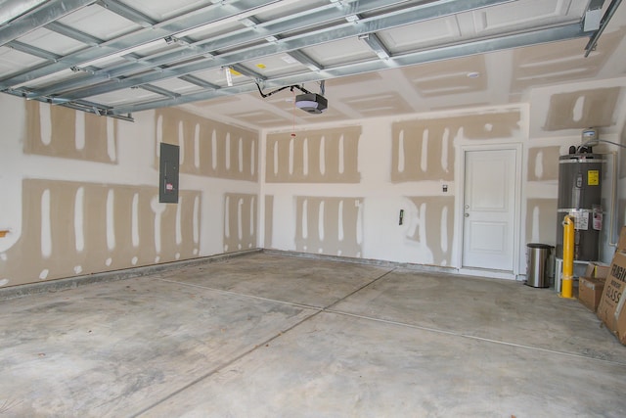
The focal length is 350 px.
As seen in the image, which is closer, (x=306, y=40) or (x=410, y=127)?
(x=306, y=40)

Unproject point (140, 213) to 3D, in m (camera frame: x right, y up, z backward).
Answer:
(-2.60, -0.07, -5.25)

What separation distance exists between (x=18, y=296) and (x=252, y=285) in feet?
8.76

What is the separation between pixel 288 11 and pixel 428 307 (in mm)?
3227

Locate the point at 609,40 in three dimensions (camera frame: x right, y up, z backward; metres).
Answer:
(2.70, 1.53, -3.17)

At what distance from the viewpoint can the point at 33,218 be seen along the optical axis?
4113mm

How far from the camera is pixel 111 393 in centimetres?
206

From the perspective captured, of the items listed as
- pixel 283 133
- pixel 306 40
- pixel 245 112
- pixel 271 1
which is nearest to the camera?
pixel 271 1

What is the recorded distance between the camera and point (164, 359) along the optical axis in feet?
8.22

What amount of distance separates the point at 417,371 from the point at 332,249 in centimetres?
456

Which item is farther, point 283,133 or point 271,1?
point 283,133

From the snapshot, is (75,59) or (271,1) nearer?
(271,1)

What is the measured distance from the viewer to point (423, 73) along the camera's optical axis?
407 centimetres

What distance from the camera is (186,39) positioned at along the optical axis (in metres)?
2.58

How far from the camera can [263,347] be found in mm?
2742

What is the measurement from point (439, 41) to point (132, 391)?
10.3 ft

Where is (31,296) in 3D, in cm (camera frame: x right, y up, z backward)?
(-325, -101, -403)

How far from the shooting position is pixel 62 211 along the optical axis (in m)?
4.37

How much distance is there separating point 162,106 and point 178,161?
157 centimetres

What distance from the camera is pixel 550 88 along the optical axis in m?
4.47

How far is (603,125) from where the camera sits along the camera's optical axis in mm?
4629

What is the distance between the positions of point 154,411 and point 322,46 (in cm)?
270

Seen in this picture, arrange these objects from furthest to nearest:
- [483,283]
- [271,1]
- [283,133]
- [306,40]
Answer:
[283,133] > [483,283] > [306,40] > [271,1]
